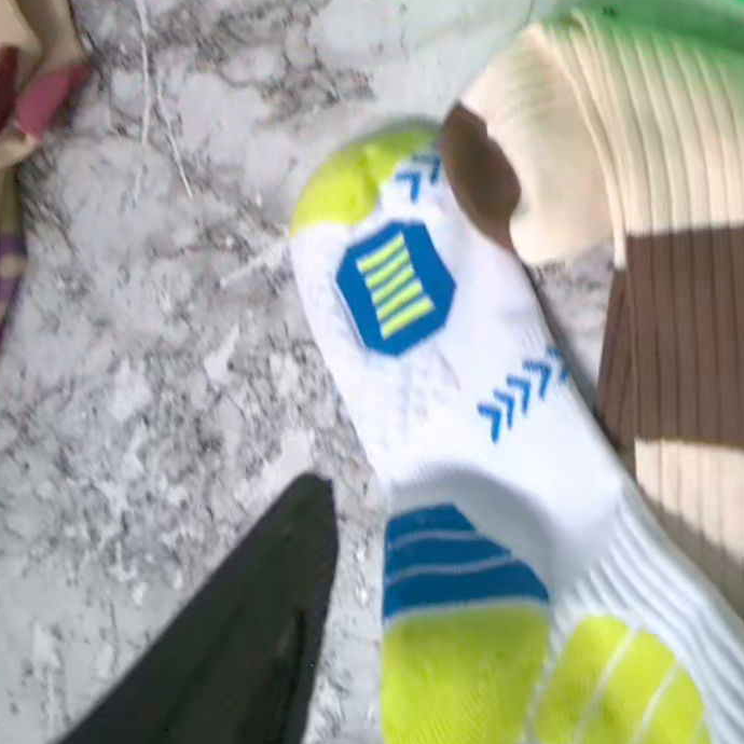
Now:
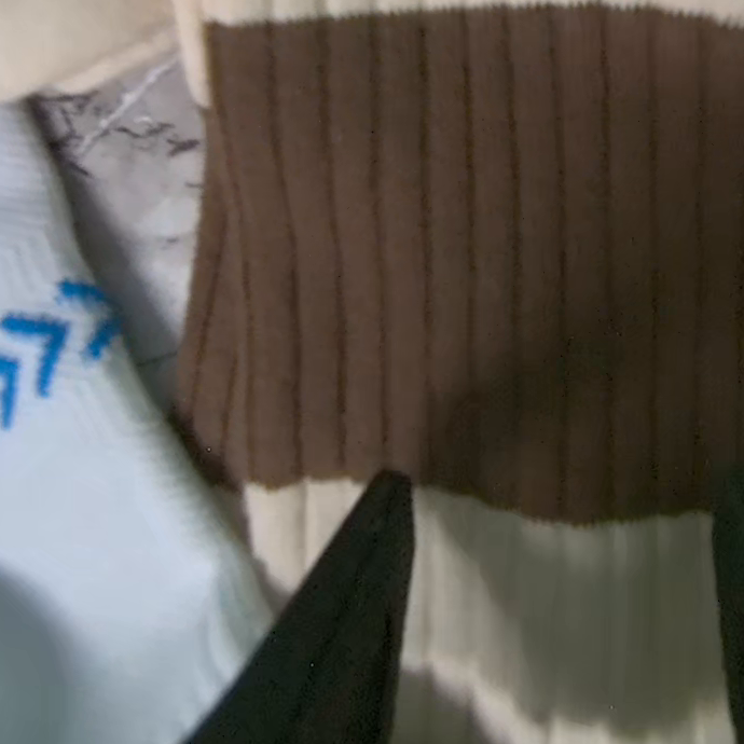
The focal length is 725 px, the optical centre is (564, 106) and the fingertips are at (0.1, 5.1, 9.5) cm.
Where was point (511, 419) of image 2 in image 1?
out of view
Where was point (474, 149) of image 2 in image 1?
[735, 290]
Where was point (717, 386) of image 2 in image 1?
out of view
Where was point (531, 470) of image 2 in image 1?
out of view
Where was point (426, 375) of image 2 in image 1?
[717, 392]
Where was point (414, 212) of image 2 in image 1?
[710, 318]
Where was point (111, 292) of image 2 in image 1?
[564, 354]
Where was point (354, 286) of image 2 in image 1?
[684, 351]
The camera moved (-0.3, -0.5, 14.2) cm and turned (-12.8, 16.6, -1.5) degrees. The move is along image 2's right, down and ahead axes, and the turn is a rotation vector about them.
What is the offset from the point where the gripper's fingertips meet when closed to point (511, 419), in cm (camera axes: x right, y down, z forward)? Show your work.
Match in image 1: out of view, so can't triangulate
Depth by eye ~ 10.2 cm
Right of the camera ~ -0.8 cm
Down from the camera ~ 4.1 cm
From the fingertips = (right, down, depth) - fingertips = (-0.8, 4.1, 10.2) - (0.1, 5.1, 9.5) = (-0.9, -1.0, 0.7) cm
Between the fingers? maybe
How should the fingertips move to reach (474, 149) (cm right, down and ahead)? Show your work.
Match in image 1: (735, 290)
Lens distortion: small, but non-square pixels can throw off triangulation
Depth by eye ~ 10.2 cm
Right of the camera = (x - centre x) * depth / focal length = (474 - 564) * 10.2 / 725 = -1.3 cm
Down from the camera = (y - centre y) * depth / focal length = (149 - 106) * 10.2 / 725 = 0.6 cm
From the fingertips = (right, down, depth) - fingertips = (-1.3, 0.6, 10.2) - (0.1, 5.1, 9.5) = (-1.4, -4.5, 0.7) cm
Between the fingers? no
